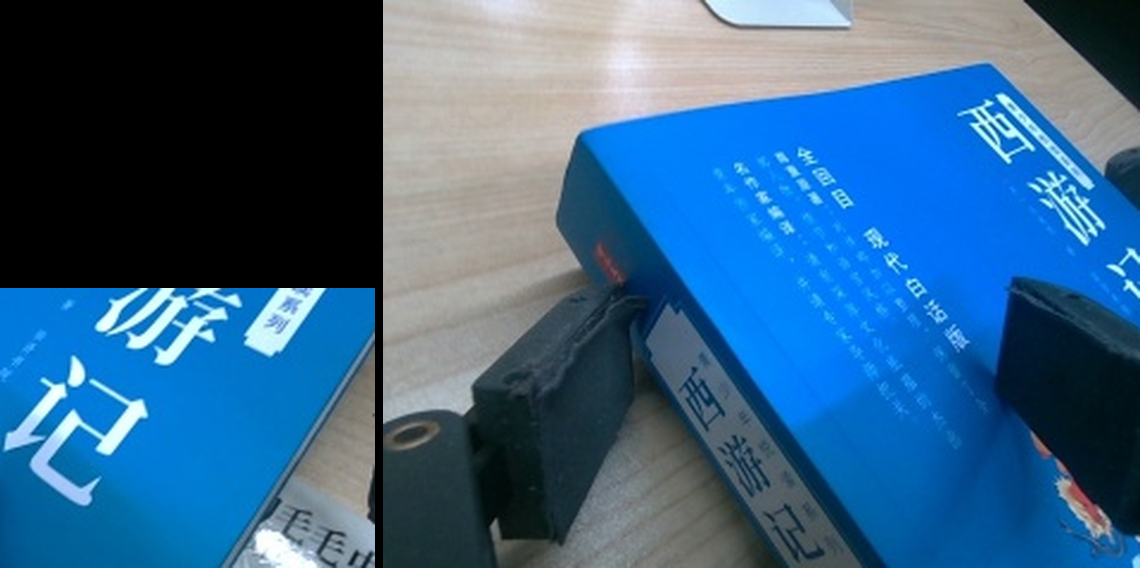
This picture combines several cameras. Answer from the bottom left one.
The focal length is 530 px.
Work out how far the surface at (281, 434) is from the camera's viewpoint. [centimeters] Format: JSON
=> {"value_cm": 9.9}
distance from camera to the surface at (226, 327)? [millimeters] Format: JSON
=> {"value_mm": 108}
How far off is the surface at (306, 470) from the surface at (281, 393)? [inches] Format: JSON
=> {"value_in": 1.8}
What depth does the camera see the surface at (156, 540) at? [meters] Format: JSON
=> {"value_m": 0.092}
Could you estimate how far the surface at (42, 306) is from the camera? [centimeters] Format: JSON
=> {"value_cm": 11.4}
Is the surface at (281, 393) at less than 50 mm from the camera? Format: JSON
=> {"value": false}
